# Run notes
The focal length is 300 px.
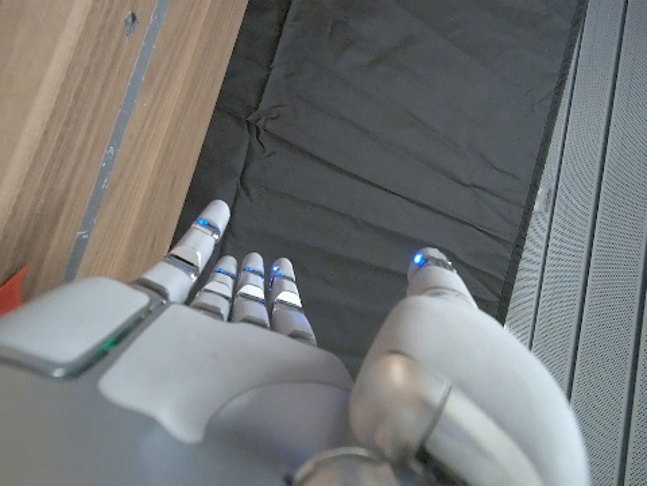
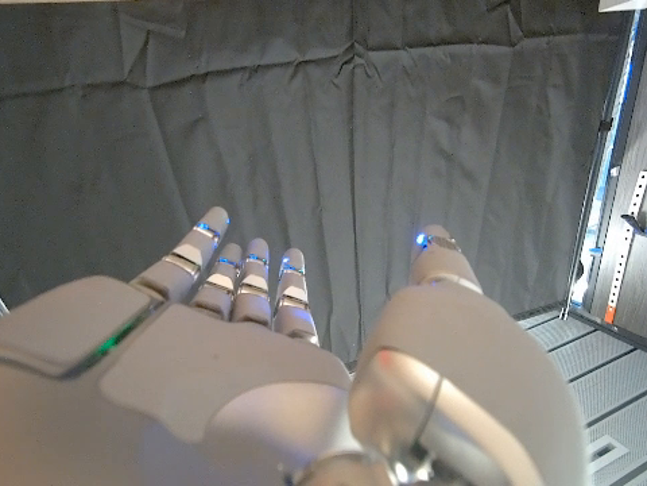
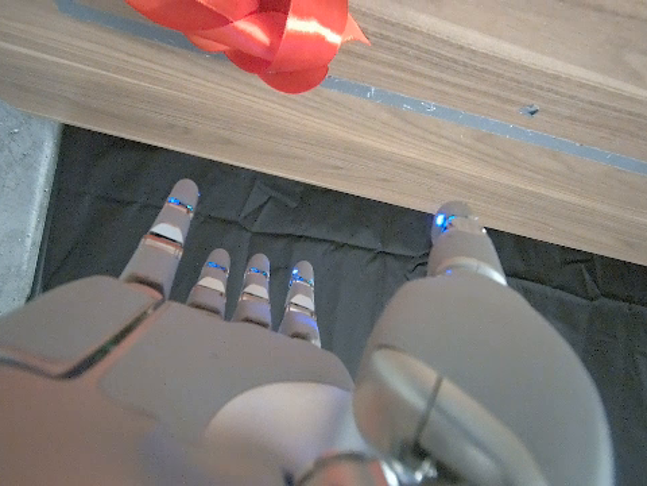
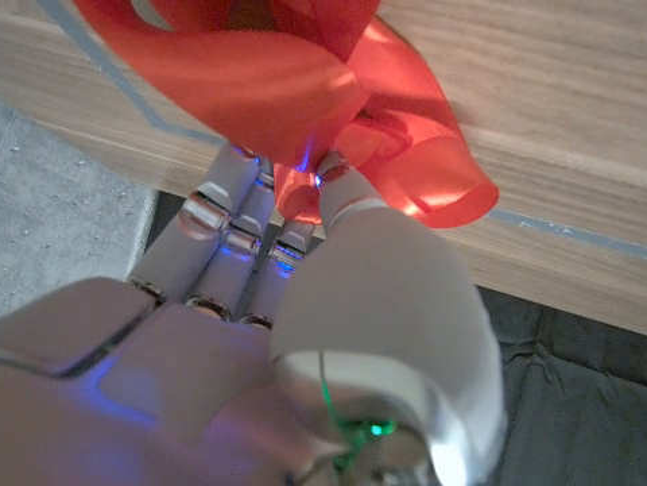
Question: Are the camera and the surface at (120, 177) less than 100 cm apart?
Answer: yes

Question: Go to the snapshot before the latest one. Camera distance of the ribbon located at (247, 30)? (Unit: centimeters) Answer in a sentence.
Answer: Relative to the camera, the ribbon located at (247, 30) sits at a depth of 19.3 cm.

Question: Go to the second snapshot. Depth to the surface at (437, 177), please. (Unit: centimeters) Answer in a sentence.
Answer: Relative to the camera, the surface at (437, 177) sits at a depth of 79.0 cm.

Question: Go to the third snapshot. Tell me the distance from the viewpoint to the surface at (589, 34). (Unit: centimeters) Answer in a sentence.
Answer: The surface at (589, 34) sits 21.0 cm from the camera.

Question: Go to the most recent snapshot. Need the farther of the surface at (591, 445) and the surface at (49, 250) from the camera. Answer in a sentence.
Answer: Between the surface at (591, 445) and the surface at (49, 250), the more distant from the lens is the surface at (591, 445).

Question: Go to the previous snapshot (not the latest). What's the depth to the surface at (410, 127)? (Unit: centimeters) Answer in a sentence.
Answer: From where the picture was taken, the surface at (410, 127) is about 33.3 cm away.

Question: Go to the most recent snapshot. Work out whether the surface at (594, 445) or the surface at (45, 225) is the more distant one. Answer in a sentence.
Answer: Looking at the surface at (594, 445) and the surface at (45, 225), the one further back is the surface at (594, 445).

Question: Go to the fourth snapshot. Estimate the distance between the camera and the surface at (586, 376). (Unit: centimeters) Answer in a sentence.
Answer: The surface at (586, 376) has a depth from the camera of 53.5 cm.

